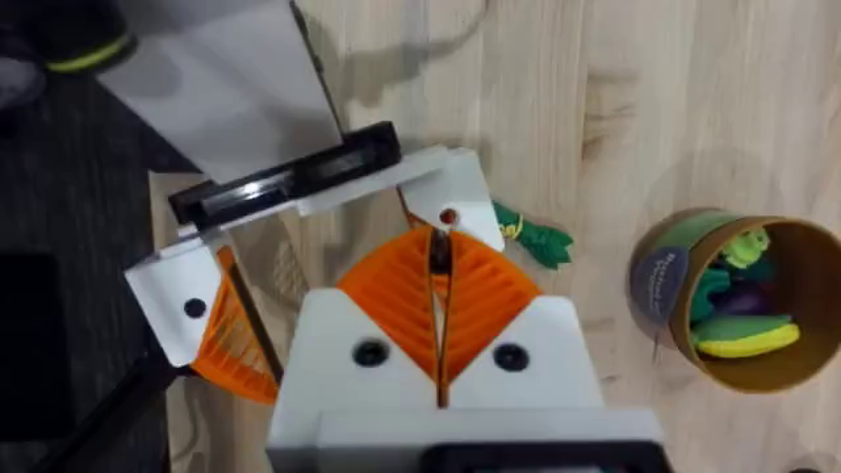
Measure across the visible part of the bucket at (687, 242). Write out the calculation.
Physical size ≈ 13.6 cm
Edges: (735, 214), (735, 389)
Apparent size = 389 - 214 = 175 px
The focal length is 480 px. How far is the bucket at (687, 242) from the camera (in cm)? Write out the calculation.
Depth = focal length * physical size / apparent size = 480 * 13.6 / 175 = 37.3 cm
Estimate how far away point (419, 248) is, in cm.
18.1
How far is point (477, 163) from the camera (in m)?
0.23
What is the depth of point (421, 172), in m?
0.21
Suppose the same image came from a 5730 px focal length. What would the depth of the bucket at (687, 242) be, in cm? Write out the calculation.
Depth = focal length * physical size / apparent size = 5730 * 13.6 / 175 = 445.3 cm
